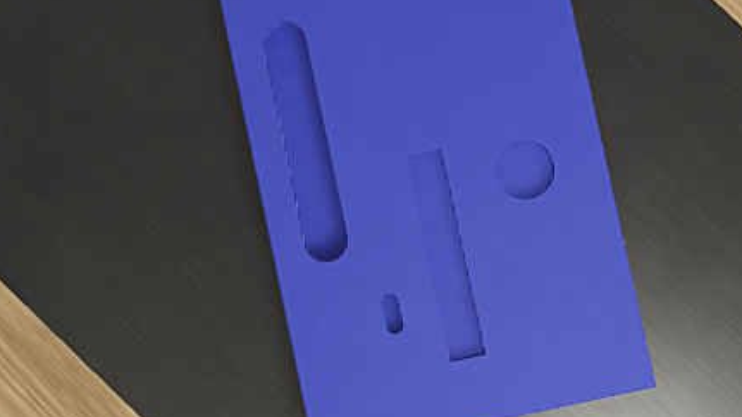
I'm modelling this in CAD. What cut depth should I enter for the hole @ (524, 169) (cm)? 0.3cm
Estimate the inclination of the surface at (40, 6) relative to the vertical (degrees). 90°
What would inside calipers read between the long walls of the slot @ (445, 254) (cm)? 1.2cm
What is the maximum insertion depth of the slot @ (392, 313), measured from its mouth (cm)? 0.4cm
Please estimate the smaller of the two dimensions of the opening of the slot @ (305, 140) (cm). 1.5cm
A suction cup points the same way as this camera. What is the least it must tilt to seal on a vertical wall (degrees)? 87°
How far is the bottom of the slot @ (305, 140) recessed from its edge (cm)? 0.8cm
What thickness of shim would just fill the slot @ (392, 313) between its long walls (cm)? 0.6cm
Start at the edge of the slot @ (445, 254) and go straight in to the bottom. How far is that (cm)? 0.3cm
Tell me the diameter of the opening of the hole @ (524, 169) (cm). 2.0cm
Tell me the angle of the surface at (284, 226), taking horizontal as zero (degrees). 0°
